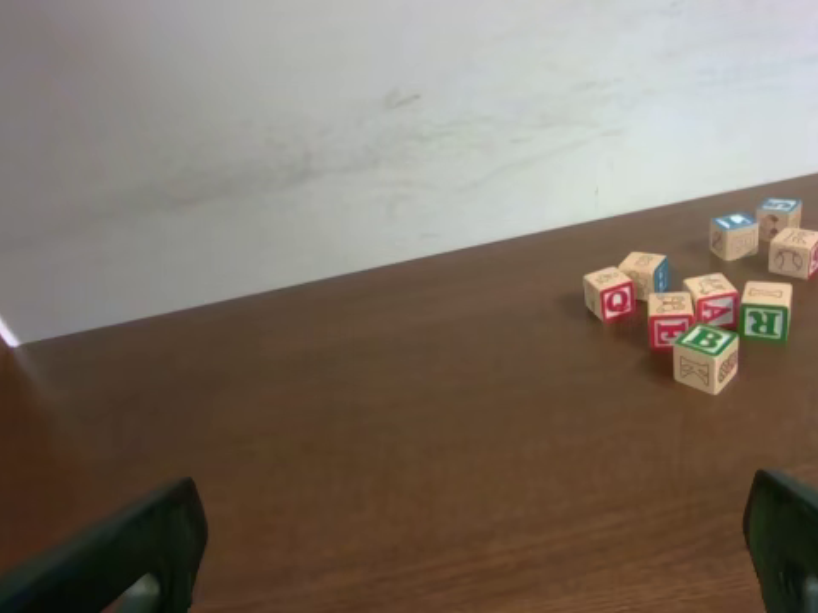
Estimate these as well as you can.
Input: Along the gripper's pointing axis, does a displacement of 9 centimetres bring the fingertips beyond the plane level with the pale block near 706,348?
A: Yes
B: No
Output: B
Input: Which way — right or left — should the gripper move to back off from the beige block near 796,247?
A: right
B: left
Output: B
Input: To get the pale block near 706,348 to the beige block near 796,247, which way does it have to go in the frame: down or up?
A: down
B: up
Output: B
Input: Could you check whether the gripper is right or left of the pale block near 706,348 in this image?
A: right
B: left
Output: B
